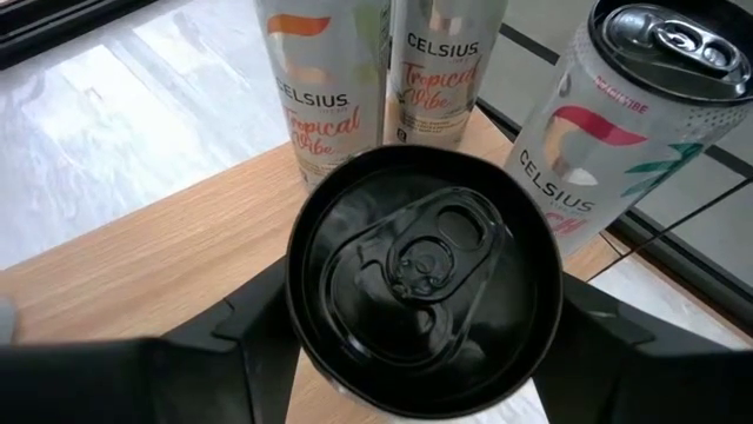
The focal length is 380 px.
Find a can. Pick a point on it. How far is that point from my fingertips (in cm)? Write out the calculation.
Where the fingertips would meet: at (412, 276), depth ≈ 10.9 cm
Can: at (647, 100), depth ≈ 11.5 cm
Forward = object depth - fingertip depth = 11.5 - 10.9 = 0.6 cm
Right of the fingertips ≈ 7.3 cm
Down from the fingertips ≈ -5.3 cm
Distance = √(forward² + right² + down²) = √(0.6² + 7.3² + (-5.3)²) = 9.0 cm
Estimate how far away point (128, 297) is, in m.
0.233
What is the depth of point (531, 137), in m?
0.165
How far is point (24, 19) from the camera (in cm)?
38.7
